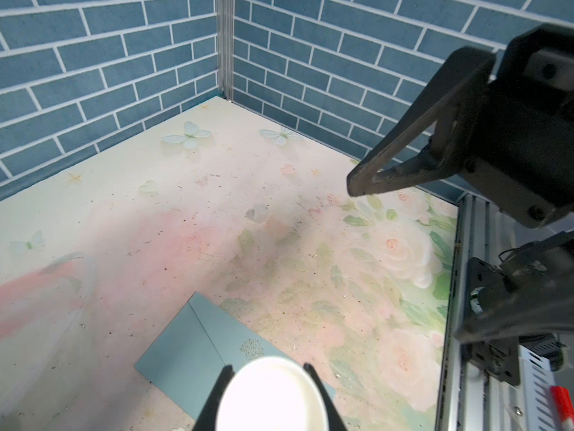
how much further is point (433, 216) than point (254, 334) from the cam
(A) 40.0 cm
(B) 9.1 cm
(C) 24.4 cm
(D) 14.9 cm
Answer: C
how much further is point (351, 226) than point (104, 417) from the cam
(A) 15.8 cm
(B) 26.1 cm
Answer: B
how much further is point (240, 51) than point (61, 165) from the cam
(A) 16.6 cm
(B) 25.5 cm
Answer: B
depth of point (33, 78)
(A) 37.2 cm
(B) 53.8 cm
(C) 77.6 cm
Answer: A
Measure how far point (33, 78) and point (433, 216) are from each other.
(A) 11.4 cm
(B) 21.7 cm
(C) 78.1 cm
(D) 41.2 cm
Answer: C
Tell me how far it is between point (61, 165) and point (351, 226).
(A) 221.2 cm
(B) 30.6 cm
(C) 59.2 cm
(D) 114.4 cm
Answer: C
